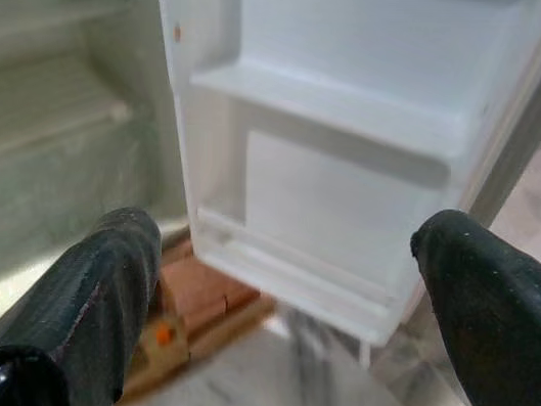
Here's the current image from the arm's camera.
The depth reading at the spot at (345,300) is 60.9 centimeters.
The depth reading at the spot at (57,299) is 6.1 centimeters.
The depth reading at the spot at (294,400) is 83.5 centimeters.
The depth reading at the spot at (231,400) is 82.5 centimeters.
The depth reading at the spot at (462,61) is 39.7 centimeters.
